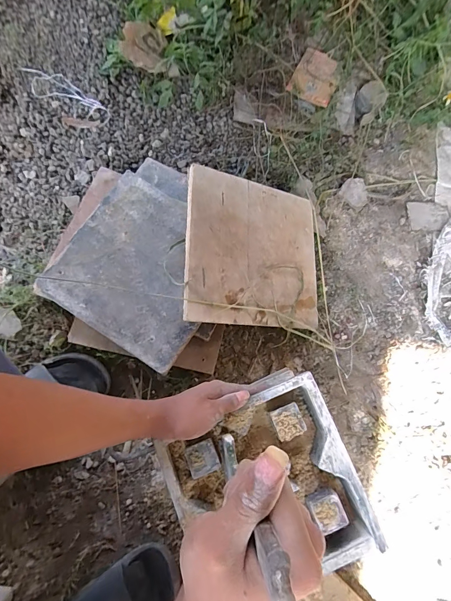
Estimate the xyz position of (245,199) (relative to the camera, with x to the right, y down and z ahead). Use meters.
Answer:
(0.033, -0.166, 0.542)

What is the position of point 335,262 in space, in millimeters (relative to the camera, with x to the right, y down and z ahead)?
(210, -72, 629)

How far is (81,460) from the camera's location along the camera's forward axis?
1.760 feet

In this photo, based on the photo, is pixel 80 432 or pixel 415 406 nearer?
pixel 80 432

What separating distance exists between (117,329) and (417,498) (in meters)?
0.561

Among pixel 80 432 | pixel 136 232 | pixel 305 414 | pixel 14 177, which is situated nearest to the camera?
pixel 80 432

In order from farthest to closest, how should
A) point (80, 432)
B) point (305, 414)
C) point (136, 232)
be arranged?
point (136, 232) → point (305, 414) → point (80, 432)

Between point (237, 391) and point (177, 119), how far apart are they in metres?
0.539

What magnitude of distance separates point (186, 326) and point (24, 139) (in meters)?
0.477

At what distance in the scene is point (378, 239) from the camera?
2.086 feet

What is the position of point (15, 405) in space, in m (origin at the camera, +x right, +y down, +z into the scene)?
(-0.157, 0.079, 0.247)

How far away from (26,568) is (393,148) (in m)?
0.970

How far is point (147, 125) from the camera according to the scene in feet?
2.119

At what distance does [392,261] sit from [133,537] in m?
0.654

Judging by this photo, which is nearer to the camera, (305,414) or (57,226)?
(305,414)

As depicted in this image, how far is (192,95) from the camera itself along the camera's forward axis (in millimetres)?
658

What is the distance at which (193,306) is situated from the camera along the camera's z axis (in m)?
0.474

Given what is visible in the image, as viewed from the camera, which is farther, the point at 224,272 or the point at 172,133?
the point at 172,133

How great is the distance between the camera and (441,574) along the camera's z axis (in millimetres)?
523

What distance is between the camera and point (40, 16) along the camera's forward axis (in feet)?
2.093

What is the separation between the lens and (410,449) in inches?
21.96

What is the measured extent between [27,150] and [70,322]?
342 millimetres

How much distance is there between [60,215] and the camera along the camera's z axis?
0.597 m
